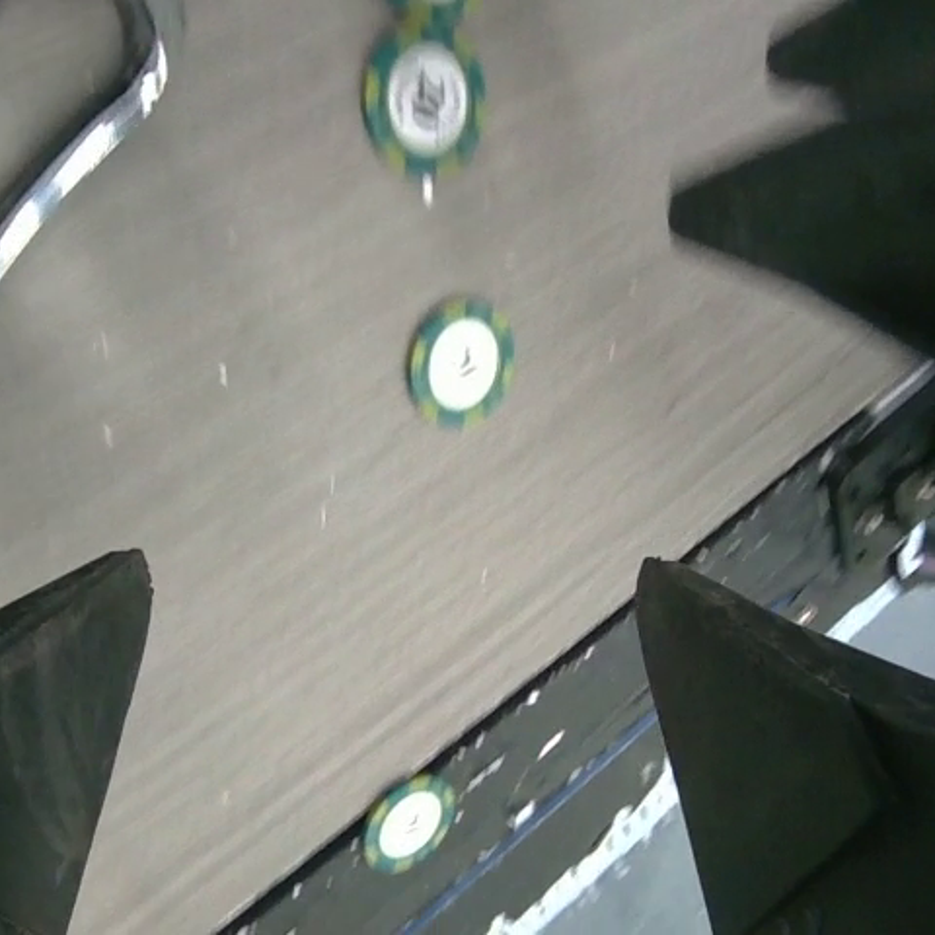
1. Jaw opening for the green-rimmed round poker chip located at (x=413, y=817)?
1.6 inches
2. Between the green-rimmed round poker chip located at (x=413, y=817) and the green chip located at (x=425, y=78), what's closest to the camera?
the green chip
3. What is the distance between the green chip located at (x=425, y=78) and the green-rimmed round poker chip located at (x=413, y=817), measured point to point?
10.1 inches
